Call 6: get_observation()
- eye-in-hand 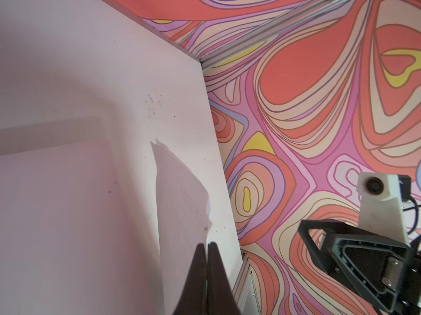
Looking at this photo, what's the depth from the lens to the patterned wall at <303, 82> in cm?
about 55.9 centimeters

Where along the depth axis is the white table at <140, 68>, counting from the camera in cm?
about 35.6 centimeters

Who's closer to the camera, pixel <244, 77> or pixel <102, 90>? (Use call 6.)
pixel <102, 90>

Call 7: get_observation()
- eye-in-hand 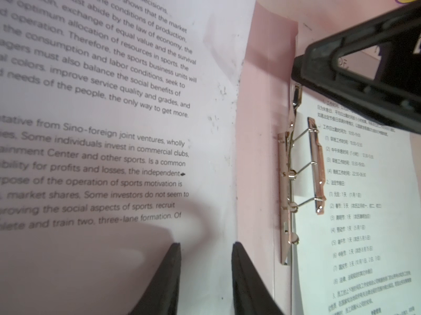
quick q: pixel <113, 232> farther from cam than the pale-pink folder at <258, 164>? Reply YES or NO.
NO

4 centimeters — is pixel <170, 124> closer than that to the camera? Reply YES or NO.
NO

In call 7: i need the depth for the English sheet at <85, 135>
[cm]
about 8.1 centimeters

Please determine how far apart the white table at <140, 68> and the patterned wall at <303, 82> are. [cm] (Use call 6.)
about 48.2 centimeters

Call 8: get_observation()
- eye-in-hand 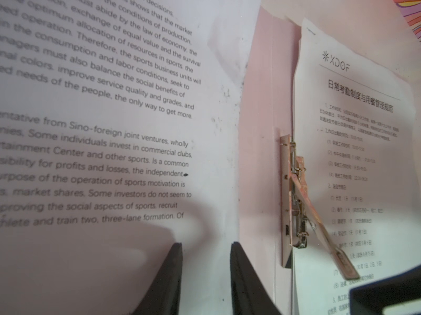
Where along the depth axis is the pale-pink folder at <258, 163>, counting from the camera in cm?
about 13.7 centimeters

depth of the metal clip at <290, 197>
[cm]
about 14.5 centimeters

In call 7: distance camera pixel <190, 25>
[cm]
about 11.4 centimeters

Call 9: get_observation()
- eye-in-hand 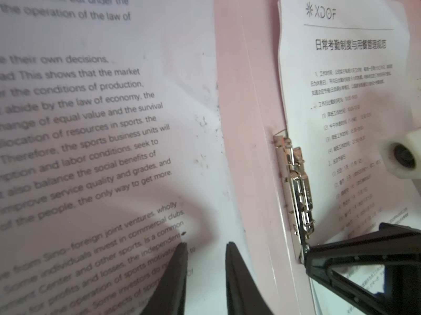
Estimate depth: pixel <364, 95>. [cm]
about 19.4 centimeters

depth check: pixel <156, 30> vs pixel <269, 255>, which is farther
pixel <269, 255>

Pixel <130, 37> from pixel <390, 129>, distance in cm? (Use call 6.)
about 67.2 centimeters

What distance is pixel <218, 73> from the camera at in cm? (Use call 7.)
about 12.2 centimeters

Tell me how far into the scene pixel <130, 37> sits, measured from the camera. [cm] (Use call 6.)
about 34.1 centimeters

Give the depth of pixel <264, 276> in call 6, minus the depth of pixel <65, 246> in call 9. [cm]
63.4 centimeters

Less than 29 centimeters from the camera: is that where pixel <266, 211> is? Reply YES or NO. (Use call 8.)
YES

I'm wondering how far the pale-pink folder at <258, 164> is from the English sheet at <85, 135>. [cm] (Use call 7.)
about 11.0 centimeters

